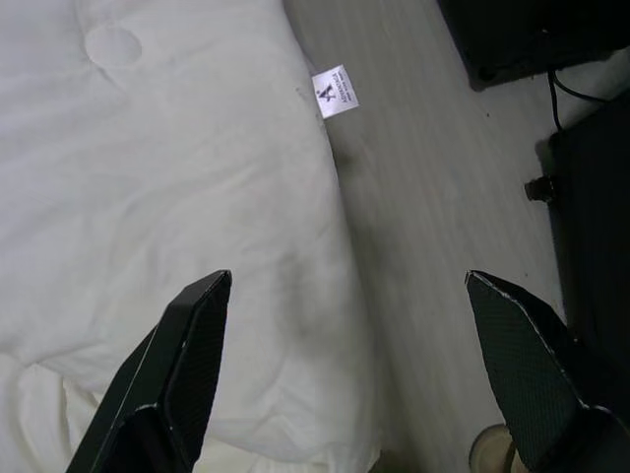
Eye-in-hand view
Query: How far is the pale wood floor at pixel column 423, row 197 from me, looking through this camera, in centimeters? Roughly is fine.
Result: about 79 centimeters
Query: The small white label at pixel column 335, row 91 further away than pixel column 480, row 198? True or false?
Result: false
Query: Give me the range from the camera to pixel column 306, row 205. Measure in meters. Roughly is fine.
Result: about 0.28 meters
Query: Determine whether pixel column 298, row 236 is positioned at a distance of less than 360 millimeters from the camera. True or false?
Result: true
